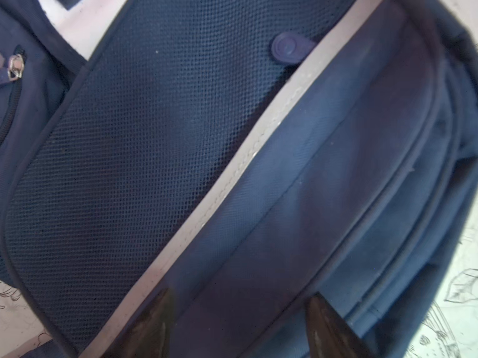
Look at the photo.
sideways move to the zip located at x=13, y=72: Left 14.8 centimeters
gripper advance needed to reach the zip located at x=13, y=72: 9.6 centimeters
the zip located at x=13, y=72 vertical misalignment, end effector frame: Up 8.6 centimeters
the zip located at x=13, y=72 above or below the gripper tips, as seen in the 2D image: Above
